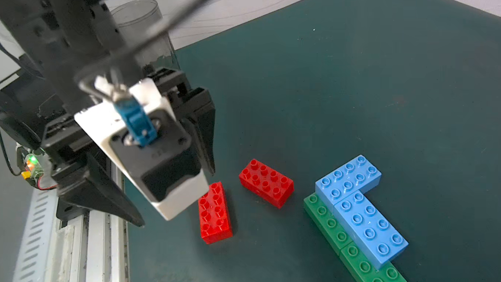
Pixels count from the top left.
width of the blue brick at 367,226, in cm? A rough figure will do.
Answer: roughly 4 centimeters
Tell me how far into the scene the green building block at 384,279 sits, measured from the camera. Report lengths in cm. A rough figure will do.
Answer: roughly 23 centimeters
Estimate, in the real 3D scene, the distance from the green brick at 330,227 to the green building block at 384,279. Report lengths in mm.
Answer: roughly 64 millimeters
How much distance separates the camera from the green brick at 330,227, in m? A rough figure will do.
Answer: roughly 0.26 meters
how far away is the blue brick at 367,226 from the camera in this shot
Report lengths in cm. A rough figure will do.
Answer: roughly 24 centimeters
